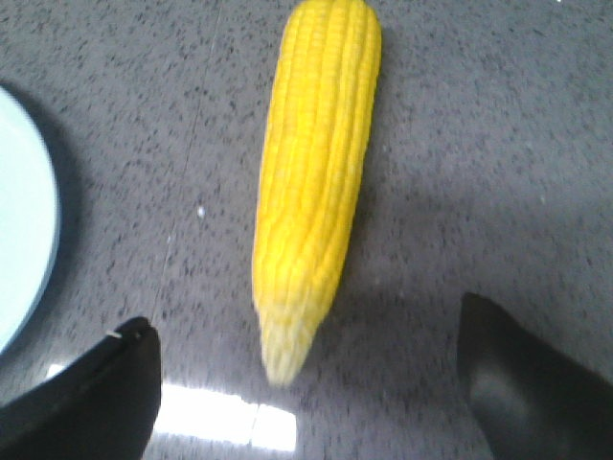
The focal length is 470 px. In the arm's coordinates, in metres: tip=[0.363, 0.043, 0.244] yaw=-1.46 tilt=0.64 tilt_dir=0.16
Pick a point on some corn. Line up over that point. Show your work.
Corn: pixel (318, 128)
Going straight down, the gripper lands at: (325, 351)
Offset right in the picture ≈ 0.002 m
Offset up in the picture ≈ 0.097 m
Picture right, in the arm's axes = (cos(yaw), sin(yaw)) = (cos(-1.46), sin(-1.46)) = (0.111, -0.994)
Picture up, in the arm's axes = (-sin(yaw), cos(yaw)) = (0.994, 0.111)
Move = offset right * picture right + offset up * picture up = 0.002 * (0.111, -0.994) + 0.097 * (0.994, 0.111) = (0.097, 0.009) m
Target = tip + move = (0.363, 0.043) + (0.097, 0.009) = (0.460, 0.052) m
Distance to move = sqrt(0.097^2 + 0.009^2) = 0.097 m
Lined up before the move (within 0.02 m)? 0.097 >= 0.02, so no
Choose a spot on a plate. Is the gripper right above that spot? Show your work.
Plate: pixel (29, 187)
Going straight down, the gripper lands at: (325, 351)
Offset right in the picture ≈ -0.151 m
Offset up in the picture ≈ 0.086 m
Picture right, in the arm's axes = (cos(yaw), sin(yaw)) = (cos(-1.46), sin(-1.46)) = (0.111, -0.994)
Picture up, in the arm's axes = (-sin(yaw), cos(yaw)) = (0.994, 0.111)
Move = offset right * picture right + offset up * picture up = -0.151 * (0.111, -0.994) + 0.086 * (0.994, 0.111) = (0.069, 0.160) m
Target = tip + move = (0.363, 0.043) + (0.069, 0.160) = (0.432, 0.203) m
Distance to move = sqrt(0.069^2 + 0.160^2) = 0.174 m
Lined up (within 0.02 m)? 0.174 >= 0.02, so no
